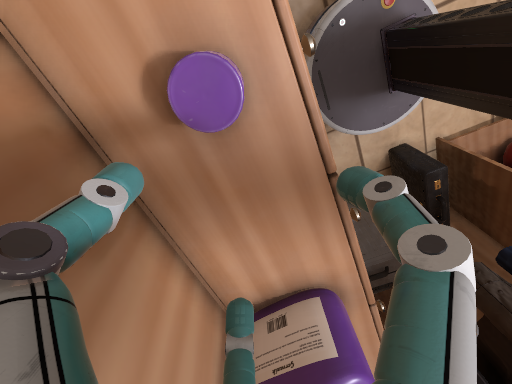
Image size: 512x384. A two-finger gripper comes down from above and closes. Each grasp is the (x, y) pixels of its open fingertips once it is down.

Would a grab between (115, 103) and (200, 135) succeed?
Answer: No

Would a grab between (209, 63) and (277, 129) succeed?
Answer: No

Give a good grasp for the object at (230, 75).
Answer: [[171, 52], [245, 122]]

